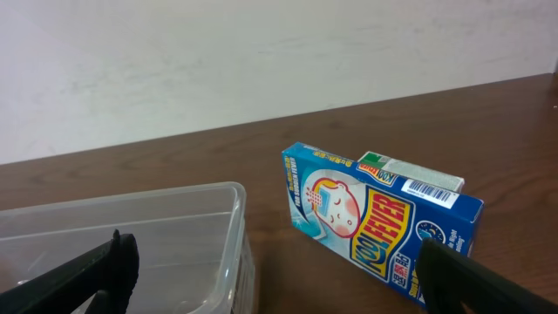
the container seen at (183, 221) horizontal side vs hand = Left.
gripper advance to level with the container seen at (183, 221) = 15 centimeters.
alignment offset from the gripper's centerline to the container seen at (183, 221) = Left by 9 centimeters, then down by 10 centimeters.
